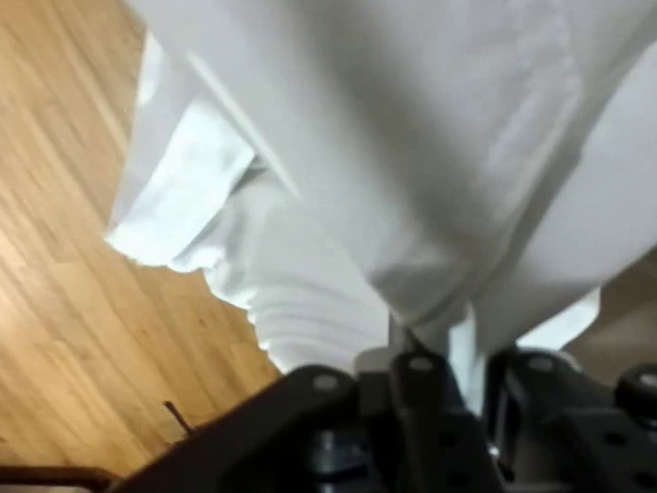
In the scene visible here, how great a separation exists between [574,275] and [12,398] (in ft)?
7.11

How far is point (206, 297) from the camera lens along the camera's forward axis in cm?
154.7

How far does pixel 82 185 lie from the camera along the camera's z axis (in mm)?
1435

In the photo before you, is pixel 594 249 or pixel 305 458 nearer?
pixel 305 458

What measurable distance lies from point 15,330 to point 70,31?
91.7 centimetres

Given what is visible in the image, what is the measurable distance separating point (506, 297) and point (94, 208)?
1426mm

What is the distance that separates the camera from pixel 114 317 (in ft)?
5.47

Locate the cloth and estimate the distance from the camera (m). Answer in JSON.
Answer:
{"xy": [411, 122], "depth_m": 0.149}

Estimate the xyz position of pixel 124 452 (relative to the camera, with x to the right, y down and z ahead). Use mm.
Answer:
(-627, 635, 2062)

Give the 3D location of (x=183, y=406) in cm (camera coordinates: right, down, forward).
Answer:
(-39.5, 43.7, 183.7)

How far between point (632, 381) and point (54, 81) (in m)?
1.35

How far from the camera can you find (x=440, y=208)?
150mm

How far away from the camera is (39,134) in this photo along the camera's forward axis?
4.535ft

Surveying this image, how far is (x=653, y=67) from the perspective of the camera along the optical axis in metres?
0.15

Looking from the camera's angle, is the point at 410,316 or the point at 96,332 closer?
the point at 410,316

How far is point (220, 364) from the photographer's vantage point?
1686 mm

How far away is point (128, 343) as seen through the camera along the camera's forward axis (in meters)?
1.72

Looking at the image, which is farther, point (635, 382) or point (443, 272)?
point (443, 272)
